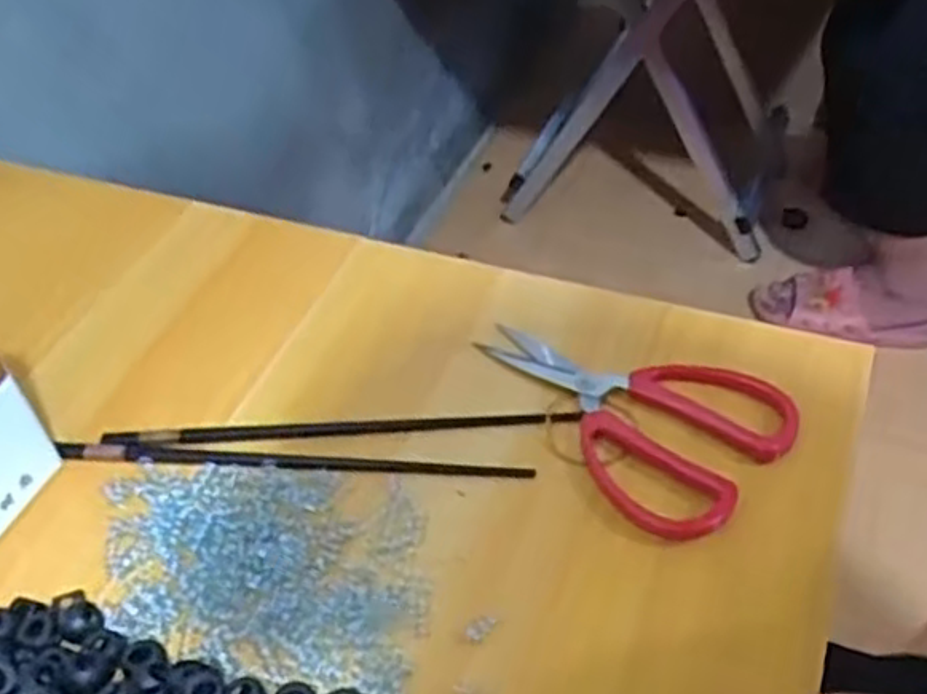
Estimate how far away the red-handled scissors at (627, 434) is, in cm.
47.8
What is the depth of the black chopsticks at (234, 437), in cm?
46.0
